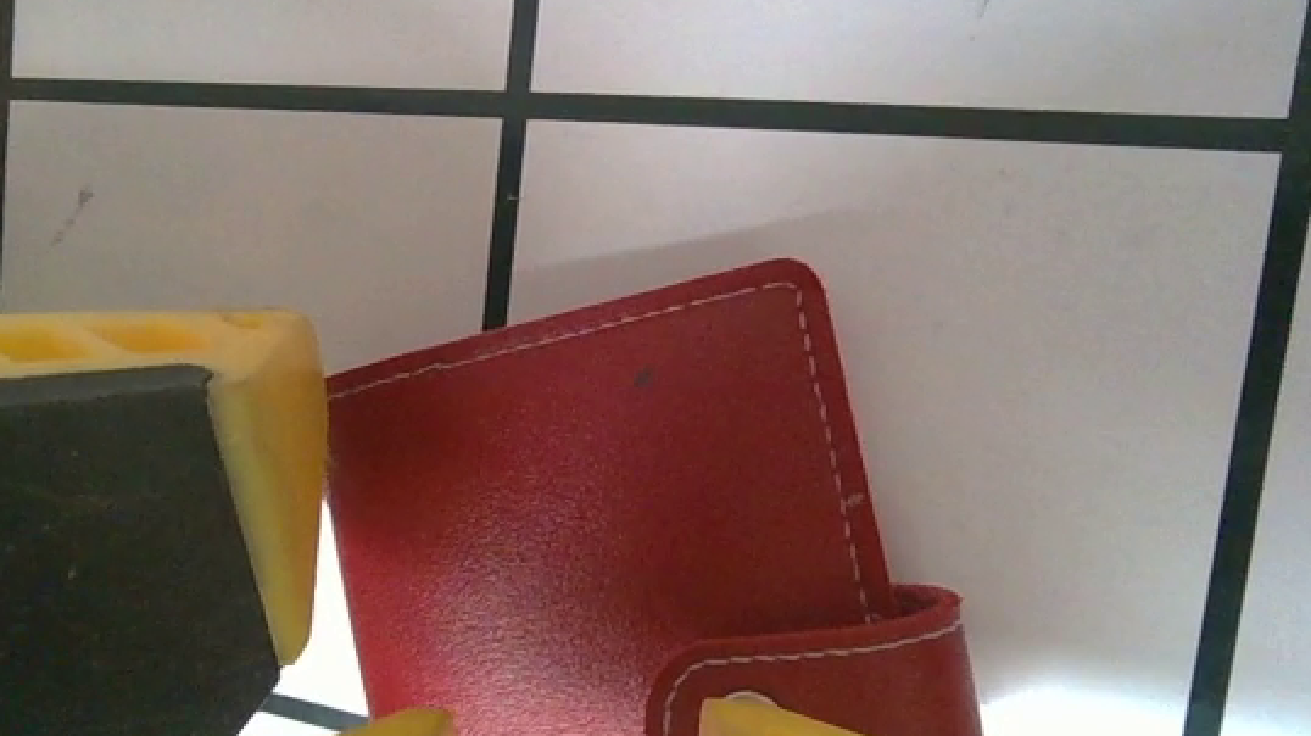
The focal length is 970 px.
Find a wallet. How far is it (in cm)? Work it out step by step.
Location: (600, 508)
Edges: (375, 713), (885, 575)
Span in pixels = sqrt((885 - 375)**2 + (713 - 575)**2) = 528 px
True span ~ 7.4 cm
Distance = focal length * true span / span in pixels = 970 * 7.4 / 528 = 13.6 cm
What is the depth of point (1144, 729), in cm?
12.1
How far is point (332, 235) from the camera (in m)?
0.153
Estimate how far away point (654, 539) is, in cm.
12.5
